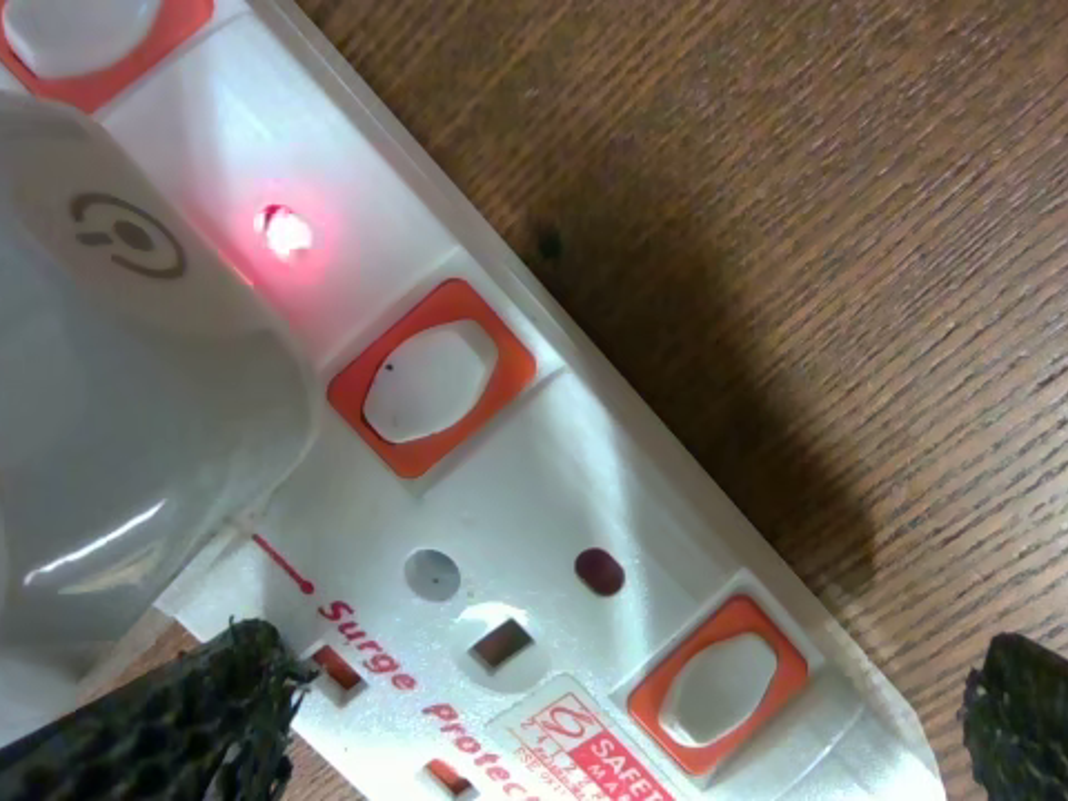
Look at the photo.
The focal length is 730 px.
Question: Jaw opening for the orange-rimmed switch at pixel (730, 675)? Answer in a sentence.
Answer: My estimate is 2.2 centimeters.

